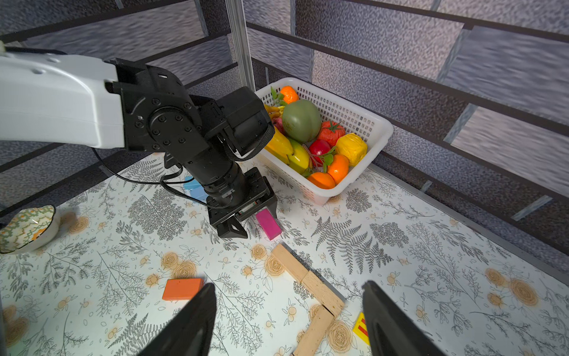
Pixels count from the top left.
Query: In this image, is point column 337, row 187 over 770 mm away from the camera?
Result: no
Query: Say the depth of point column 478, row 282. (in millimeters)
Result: ~358 mm
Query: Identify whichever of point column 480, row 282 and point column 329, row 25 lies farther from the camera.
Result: point column 329, row 25
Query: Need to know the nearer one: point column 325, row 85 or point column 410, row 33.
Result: point column 410, row 33
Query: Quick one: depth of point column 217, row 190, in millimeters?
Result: ~285 mm
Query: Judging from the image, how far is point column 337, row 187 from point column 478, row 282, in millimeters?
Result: ~298 mm
